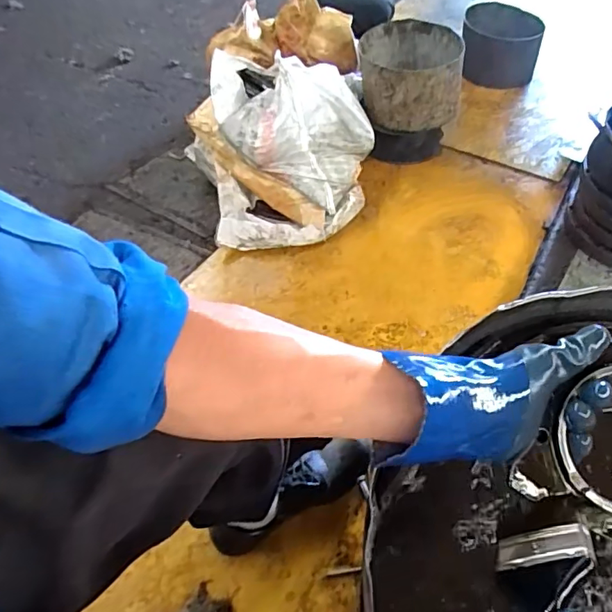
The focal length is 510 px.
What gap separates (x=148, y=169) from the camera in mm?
1422

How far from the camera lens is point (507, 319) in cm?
59.2

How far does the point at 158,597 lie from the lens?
828 millimetres

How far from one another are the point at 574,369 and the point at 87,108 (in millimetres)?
1612

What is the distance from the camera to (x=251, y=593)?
821mm

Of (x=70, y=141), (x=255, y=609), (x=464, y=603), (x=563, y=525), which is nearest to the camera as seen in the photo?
(x=563, y=525)

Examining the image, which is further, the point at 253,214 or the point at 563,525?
the point at 253,214

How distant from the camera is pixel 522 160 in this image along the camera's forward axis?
134.0cm

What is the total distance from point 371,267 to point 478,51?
89.9 cm

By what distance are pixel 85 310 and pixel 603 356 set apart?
0.374 metres

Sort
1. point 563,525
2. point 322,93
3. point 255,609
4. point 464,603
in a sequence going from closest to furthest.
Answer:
point 563,525 < point 464,603 < point 255,609 < point 322,93

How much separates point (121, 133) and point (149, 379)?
139.8 centimetres

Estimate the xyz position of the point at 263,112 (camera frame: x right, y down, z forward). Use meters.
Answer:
(-0.089, -0.460, 1.202)

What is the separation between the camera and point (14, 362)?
0.951 ft

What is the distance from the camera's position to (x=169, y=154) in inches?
57.28

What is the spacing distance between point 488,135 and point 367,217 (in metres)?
0.507

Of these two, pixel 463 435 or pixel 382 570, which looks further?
pixel 382 570

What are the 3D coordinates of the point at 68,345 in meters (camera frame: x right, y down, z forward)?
(-0.126, 0.019, 0.314)

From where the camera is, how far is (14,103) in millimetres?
1689

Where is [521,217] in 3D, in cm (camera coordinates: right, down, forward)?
(56.3, -23.5, 122.1)

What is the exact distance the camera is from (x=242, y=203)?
4.084 feet

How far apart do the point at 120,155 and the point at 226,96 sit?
1.496 ft

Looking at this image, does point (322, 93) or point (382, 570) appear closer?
point (382, 570)
